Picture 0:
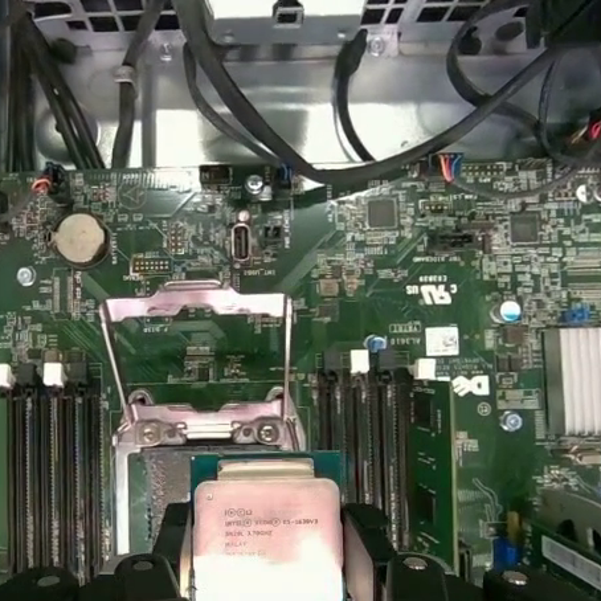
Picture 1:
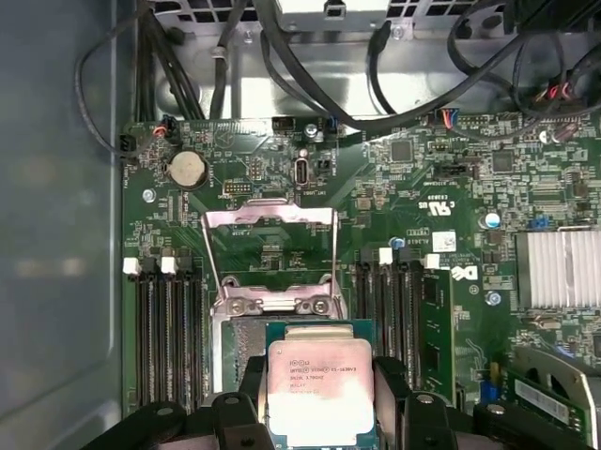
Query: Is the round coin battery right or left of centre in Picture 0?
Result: left
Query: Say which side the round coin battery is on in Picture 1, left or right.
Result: left
